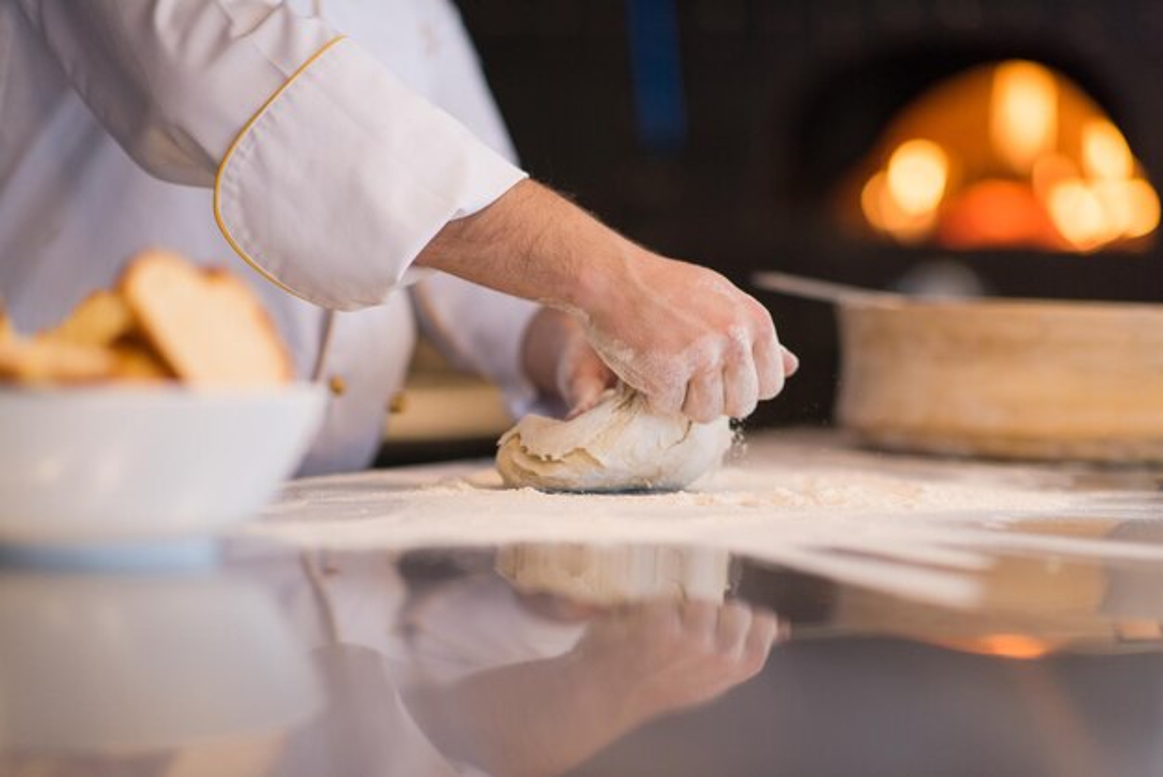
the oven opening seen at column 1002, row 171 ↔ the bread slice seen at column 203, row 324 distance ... 9 ft
